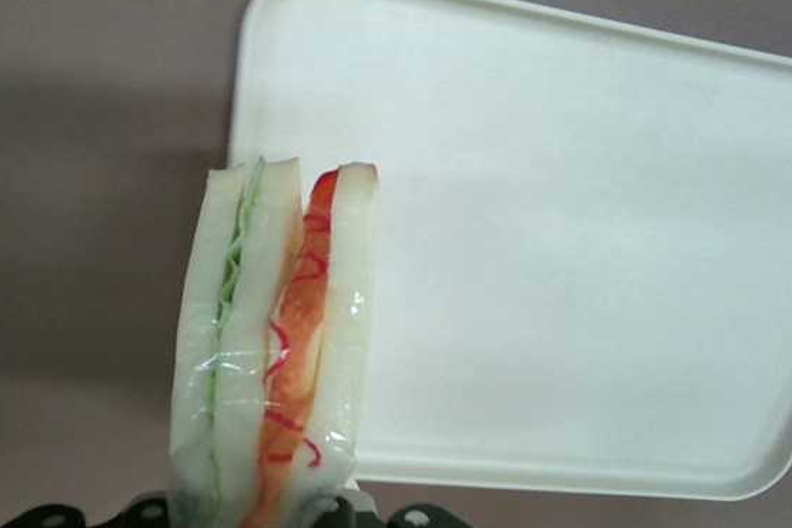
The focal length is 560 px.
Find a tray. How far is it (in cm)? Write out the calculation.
Location: (567, 231)
Edges: (500, 487), (527, 4)
Span in the image = √((527 - 500)² + (487 - 4)²) = 484 px
Physical span ≈ 27.4 cm
Depth = focal length · physical span / span in the image = 560 · 27.4 / 484 = 31.7 cm
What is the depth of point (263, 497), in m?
0.11
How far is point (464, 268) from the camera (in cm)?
29.5
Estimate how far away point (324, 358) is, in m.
0.12
